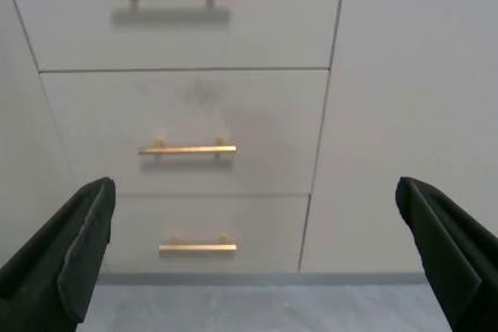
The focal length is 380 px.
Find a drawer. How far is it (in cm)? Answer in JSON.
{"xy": [257, 30], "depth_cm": 48.7}
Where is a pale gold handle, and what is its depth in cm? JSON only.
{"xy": [221, 149], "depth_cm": 60.6}
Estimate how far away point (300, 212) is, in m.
0.715
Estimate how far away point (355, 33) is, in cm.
48.7
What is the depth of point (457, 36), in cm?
48.8
